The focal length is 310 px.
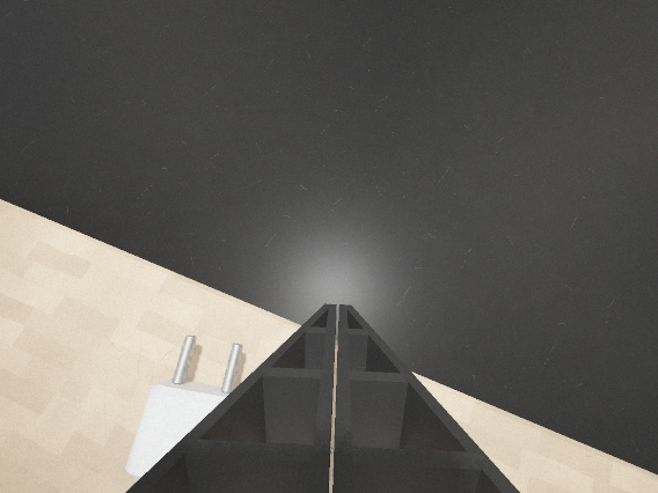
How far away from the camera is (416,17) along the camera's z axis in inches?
43.11

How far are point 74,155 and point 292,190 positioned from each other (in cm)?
64.2

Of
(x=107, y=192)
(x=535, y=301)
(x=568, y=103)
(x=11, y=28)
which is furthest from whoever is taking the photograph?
(x=11, y=28)

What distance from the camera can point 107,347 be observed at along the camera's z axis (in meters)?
0.136

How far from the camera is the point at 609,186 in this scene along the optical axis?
90.9cm

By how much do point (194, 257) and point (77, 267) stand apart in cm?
73.8

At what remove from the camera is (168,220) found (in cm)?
87.2

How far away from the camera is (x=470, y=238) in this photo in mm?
860

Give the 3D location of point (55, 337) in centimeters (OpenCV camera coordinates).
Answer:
(-11.6, 3.9, 13.7)

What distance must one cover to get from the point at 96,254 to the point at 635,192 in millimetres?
1272

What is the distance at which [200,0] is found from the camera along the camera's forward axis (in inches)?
43.69

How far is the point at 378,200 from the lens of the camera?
892 millimetres

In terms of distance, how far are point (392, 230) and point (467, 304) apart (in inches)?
10.81

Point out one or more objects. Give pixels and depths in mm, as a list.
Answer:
- plug [176,409]: 109 mm

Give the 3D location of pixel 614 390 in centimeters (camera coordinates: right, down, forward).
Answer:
(69.6, 35.0, 75.0)

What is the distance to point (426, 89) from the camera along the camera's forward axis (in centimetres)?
100.6

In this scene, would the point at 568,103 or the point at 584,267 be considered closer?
the point at 584,267
